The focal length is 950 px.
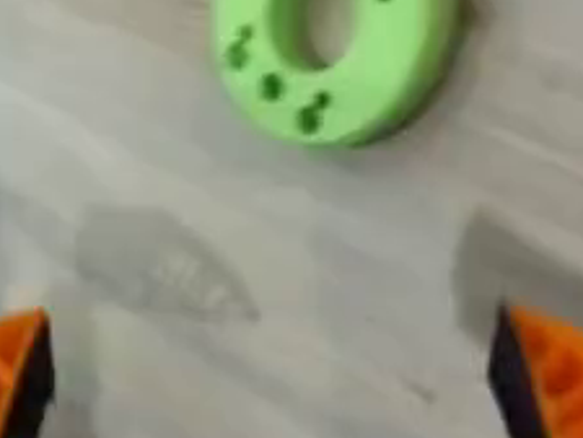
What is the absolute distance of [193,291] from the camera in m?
0.391

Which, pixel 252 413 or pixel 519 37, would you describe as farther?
pixel 252 413

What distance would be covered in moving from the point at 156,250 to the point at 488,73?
16.4cm

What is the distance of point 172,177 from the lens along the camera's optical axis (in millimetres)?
390

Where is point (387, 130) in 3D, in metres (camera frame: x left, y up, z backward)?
(-0.032, 0.029, -0.320)

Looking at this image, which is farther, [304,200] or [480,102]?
[304,200]

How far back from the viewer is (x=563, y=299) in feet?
0.978

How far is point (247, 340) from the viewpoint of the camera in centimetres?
37.7

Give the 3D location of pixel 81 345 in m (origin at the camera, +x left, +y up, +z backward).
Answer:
(0.098, -0.060, -0.437)

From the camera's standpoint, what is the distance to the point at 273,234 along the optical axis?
362mm

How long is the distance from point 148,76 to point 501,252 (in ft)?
0.542

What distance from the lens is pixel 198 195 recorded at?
0.382 m

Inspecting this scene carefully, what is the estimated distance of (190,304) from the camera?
39.3cm

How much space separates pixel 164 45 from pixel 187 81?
0.74 inches

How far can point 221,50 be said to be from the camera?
340mm

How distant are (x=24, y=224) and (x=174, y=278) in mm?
98

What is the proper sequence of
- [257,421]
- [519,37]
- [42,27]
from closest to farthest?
[519,37]
[257,421]
[42,27]

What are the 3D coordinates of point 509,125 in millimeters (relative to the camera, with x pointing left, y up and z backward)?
(-67, 29, -301)

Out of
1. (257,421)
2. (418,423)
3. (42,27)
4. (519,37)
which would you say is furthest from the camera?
(42,27)

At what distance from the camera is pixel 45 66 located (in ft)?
1.398

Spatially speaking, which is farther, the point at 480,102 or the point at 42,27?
the point at 42,27

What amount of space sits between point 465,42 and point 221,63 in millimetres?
87

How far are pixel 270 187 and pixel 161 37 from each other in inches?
3.10
